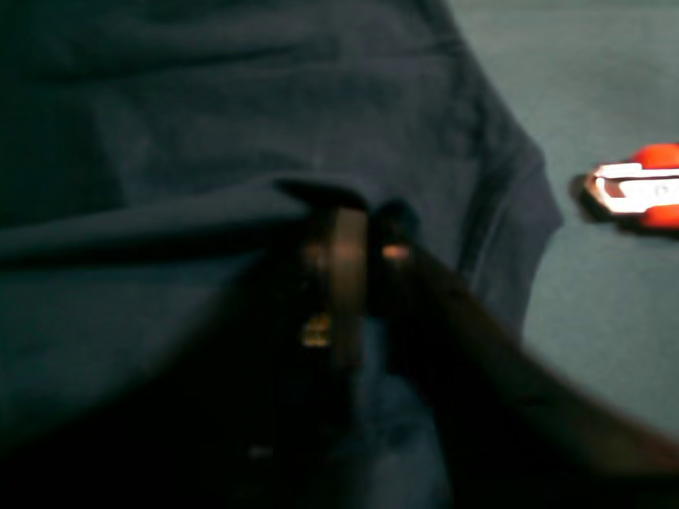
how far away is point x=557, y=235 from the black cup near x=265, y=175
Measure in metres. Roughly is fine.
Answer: black cup not visible
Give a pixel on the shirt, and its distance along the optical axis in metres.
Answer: x=123, y=141, 0.16 meters
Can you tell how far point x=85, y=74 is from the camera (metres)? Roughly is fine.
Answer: 0.16 meters
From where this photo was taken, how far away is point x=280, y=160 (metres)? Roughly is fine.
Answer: 0.15 meters
